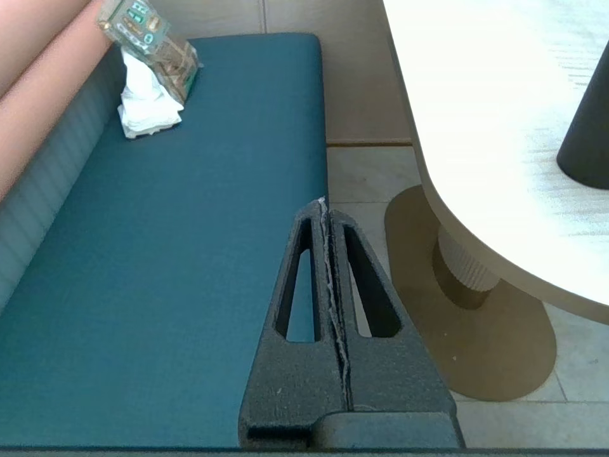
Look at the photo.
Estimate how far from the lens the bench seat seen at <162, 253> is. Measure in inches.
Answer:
It's about 28.5 inches away.
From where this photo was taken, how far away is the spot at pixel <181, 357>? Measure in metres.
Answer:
Depth: 0.590 metres.
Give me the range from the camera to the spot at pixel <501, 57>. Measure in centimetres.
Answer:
52.9 centimetres, roughly.
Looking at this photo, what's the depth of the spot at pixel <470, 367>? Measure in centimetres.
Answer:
About 107.0 centimetres.
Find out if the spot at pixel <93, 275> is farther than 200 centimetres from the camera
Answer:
no
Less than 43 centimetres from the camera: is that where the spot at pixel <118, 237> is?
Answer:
no
